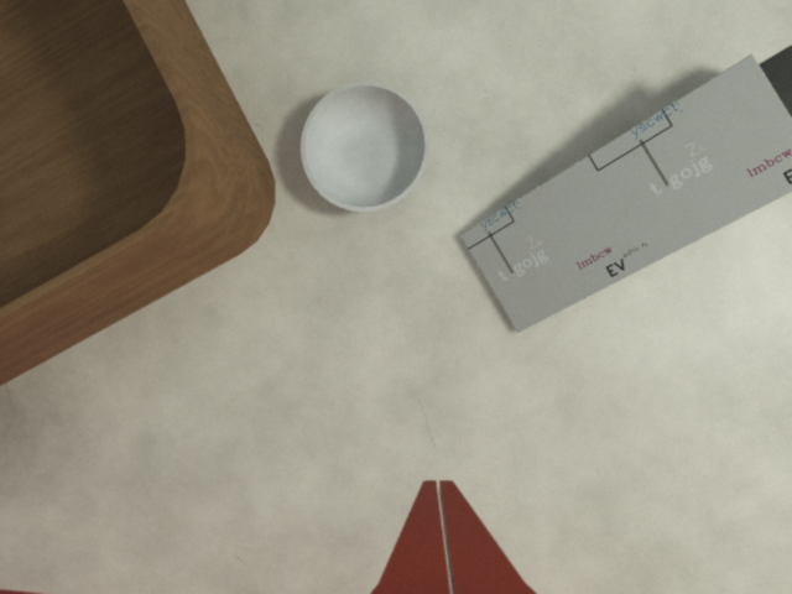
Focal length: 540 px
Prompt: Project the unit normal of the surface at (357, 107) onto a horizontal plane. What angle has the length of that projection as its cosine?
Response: 39°.

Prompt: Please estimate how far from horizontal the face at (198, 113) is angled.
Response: 90°.

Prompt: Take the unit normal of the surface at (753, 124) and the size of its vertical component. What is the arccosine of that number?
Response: 17°.

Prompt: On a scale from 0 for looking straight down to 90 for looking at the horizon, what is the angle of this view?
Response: 5°.

